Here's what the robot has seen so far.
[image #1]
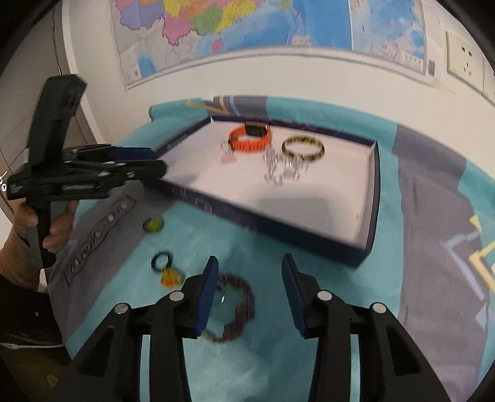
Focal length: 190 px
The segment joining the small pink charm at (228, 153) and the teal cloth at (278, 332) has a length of 241 mm.
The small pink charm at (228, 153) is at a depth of 273 mm.
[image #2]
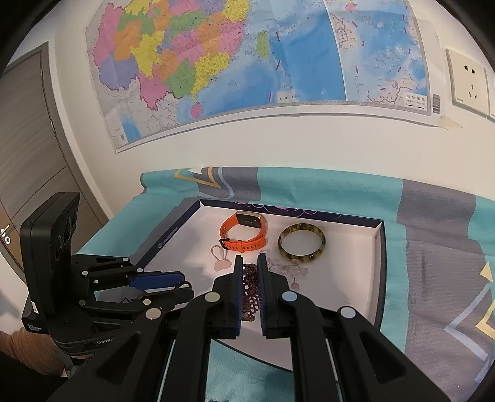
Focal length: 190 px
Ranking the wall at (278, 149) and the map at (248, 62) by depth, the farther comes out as the wall.
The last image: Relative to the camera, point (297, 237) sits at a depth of 249 mm.
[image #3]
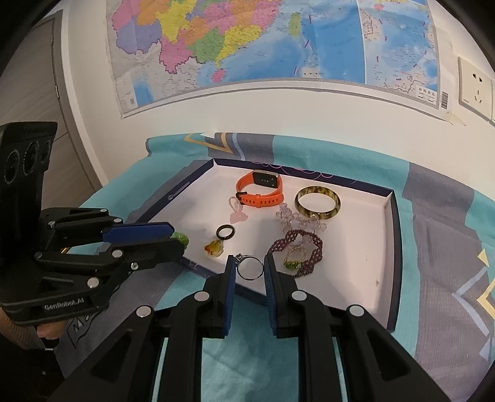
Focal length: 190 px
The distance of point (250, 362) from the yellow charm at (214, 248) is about 122 mm.
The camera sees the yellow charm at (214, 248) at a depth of 200 mm.
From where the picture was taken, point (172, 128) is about 469 mm away.
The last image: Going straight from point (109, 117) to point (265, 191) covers 835 mm.
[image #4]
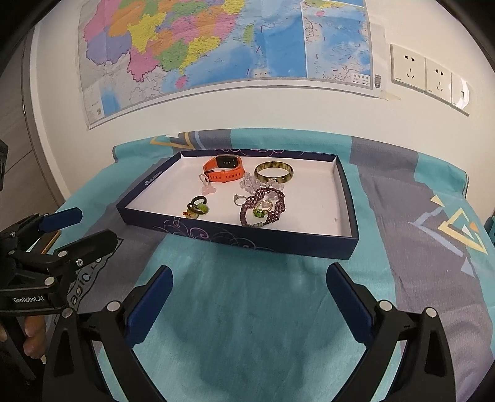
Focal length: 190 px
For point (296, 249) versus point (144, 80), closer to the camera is point (296, 249).
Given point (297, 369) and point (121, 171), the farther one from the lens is point (121, 171).
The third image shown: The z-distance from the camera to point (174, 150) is 477 mm.
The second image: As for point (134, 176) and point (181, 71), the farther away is point (134, 176).
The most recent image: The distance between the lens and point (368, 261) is 158 mm.
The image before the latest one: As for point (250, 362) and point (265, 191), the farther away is point (265, 191).
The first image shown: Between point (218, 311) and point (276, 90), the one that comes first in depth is point (218, 311).
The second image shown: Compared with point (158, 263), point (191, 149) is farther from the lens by 150 mm.
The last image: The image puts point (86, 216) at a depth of 266 mm.
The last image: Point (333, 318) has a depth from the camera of 123 mm.
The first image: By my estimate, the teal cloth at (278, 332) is 114 mm from the camera.
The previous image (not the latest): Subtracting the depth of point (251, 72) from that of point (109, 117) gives 327 mm.
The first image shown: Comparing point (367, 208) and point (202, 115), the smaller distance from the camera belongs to point (367, 208).
